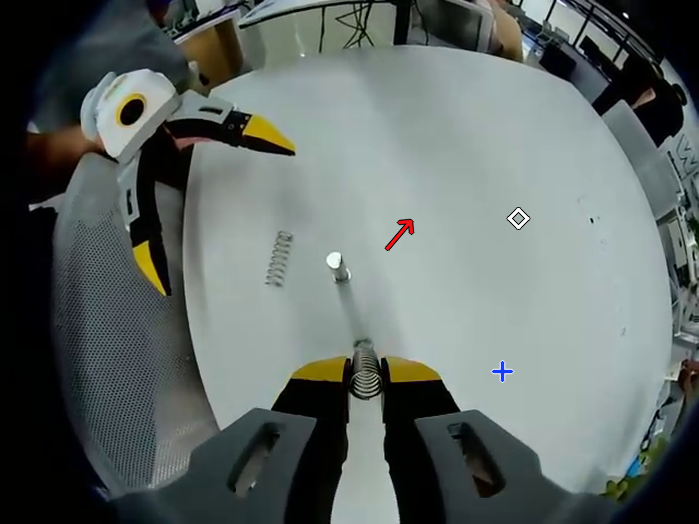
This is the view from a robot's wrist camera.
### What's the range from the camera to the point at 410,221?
226 mm

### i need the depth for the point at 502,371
182 mm

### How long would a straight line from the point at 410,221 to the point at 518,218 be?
142 mm

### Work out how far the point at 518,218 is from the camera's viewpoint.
229 mm

